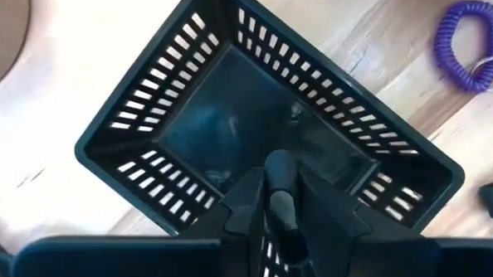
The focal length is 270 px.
Query: What's the depth to the purple coil?
(A) 330 mm
(B) 163 mm
(C) 114 mm
(D) 232 mm
Result: (B)
Query: Which horizontal and vertical shift centers the end effector on the purple coil?
(A) right 127 mm and up 73 mm
(B) right 127 mm and down 73 mm
(C) left 127 mm and down 73 mm
(D) left 127 mm and up 73 mm
Result: (A)
